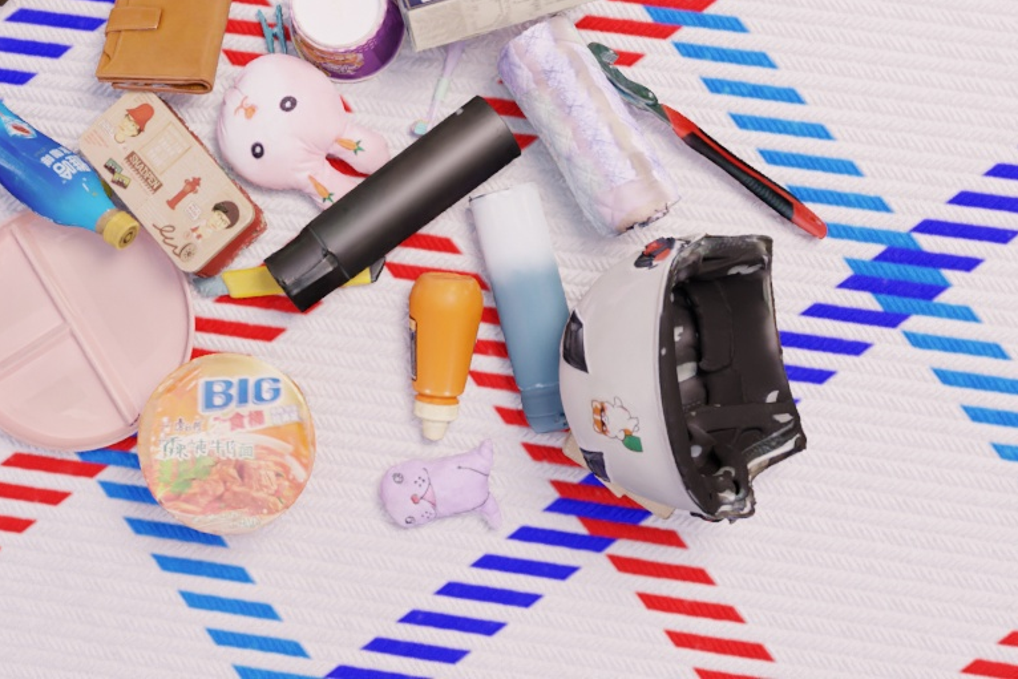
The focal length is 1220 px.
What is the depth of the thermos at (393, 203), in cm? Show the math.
Edge pixels: (281, 289), (504, 120)
Real size across the view ≈ 24.7 cm
Size in pixels = sqrt((504 - 281)^2 + (289 - 120)^2) = 280 px
Depth = focal length * real size / size in pixels = 1220 * 24.7 / 280 = 107.6 cm
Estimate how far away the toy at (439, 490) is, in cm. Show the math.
Edge pixels: (378, 495), (493, 496)
Real size across the view ≈ 10.3 cm
Size in pixels = sqrt((493 - 378)^2 + (496 - 495)^2) = 115 px
Depth = focal length * real size / size in pixels = 1220 * 10.3 / 115 = 109.3 cm
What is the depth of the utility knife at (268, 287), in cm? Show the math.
Edge pixels: (193, 285), (381, 271)
Real size across the view ≈ 17.3 cm
Size in pixels = sqrt((381 - 193)^2 + (285 - 271)^2) = 189 px
Depth = focal length * real size / size in pixels = 1220 * 17.3 / 189 = 111.7 cm
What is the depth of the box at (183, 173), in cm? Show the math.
Edge pixels: (106, 109), (237, 256)
Real size across the view ≈ 17.8 cm
Size in pixels = sqrt((237 - 106)^2 + (256 - 109)^2) = 197 px
Depth = focal length * real size / size in pixels = 1220 * 17.8 / 197 = 110.2 cm
